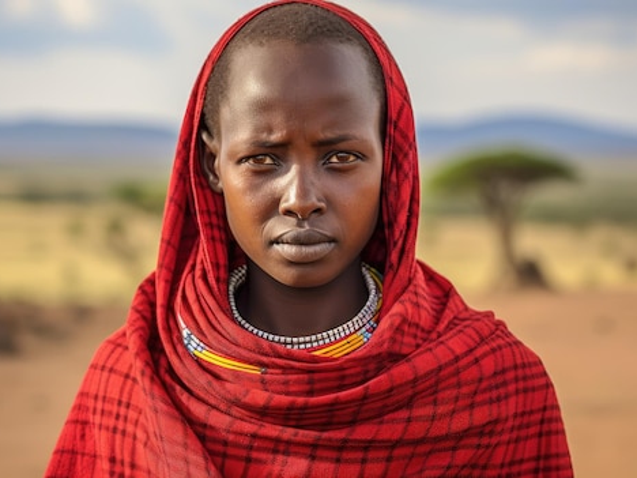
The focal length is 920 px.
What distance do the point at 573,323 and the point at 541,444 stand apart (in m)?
9.78

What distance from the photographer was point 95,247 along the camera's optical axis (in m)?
19.4

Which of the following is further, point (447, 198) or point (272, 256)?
point (447, 198)

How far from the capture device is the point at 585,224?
34497mm

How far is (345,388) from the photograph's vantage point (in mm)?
1814

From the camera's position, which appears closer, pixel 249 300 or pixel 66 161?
pixel 249 300

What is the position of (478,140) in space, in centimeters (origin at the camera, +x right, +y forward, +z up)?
(1083, 6229, 664)

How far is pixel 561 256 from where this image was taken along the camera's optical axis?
27.0 m

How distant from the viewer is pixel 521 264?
15.0m

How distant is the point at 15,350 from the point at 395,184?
30.1 feet

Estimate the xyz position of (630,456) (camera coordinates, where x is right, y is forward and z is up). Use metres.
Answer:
(2.29, 6.77, -1.60)

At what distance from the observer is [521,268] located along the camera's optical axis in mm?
14853

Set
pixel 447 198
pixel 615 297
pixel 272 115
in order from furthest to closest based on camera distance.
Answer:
pixel 447 198, pixel 615 297, pixel 272 115

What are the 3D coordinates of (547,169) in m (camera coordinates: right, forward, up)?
(4.16, 16.71, 1.26)

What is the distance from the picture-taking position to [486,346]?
1.96m

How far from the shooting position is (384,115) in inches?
73.3

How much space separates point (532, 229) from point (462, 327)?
32.6m

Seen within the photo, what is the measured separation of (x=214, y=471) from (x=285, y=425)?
0.53ft

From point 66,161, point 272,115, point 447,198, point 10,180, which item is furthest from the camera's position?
point 66,161

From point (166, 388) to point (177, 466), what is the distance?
173mm

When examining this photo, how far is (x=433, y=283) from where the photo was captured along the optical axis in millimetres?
2162

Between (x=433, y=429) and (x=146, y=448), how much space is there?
1.91 ft

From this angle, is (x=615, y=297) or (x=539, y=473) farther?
(x=615, y=297)
